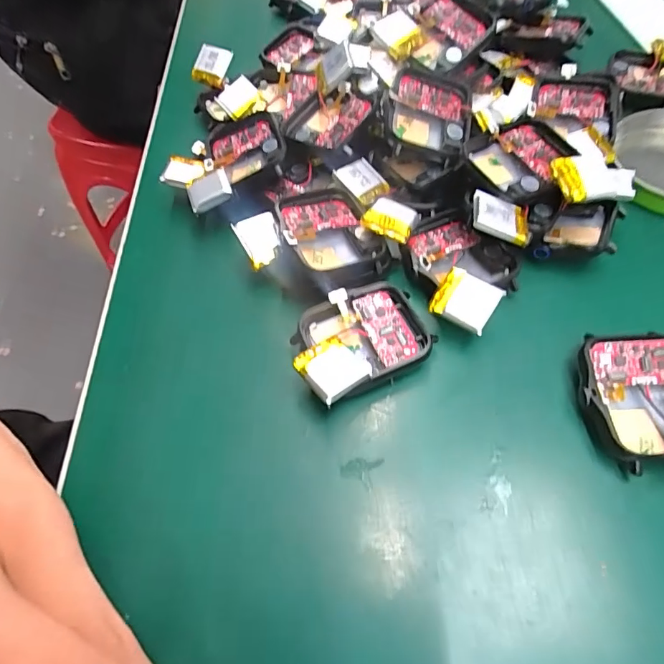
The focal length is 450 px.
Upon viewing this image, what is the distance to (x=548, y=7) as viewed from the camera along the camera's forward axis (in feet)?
0.859

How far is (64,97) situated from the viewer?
58.9cm

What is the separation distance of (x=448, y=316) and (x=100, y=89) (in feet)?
1.914

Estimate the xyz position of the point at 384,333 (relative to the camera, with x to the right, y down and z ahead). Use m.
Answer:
(0.020, 0.000, 0.168)

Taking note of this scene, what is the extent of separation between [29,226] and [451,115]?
135.3 centimetres

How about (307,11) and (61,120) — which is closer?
(307,11)

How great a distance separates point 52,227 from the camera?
1.235m

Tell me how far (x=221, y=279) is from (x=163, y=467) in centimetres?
8.3

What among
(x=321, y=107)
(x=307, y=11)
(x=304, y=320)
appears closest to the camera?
(x=304, y=320)

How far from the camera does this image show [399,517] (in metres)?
0.141

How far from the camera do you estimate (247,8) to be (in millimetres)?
607

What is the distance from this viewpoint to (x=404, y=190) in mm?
198

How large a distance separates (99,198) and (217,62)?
1.190m

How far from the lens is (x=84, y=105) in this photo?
0.588 meters

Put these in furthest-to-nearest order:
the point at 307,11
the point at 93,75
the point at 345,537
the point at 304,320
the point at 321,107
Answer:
the point at 93,75 > the point at 307,11 > the point at 321,107 > the point at 304,320 > the point at 345,537

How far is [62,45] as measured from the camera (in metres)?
0.516

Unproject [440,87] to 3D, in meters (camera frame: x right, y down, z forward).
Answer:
(0.050, -0.112, 0.209)

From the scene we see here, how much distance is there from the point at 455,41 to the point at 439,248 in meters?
0.110

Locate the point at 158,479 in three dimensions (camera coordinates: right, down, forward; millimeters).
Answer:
(-58, 49, 152)

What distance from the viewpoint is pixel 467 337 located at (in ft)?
0.565

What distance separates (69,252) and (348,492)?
52.54 inches

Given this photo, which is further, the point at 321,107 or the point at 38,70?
the point at 38,70
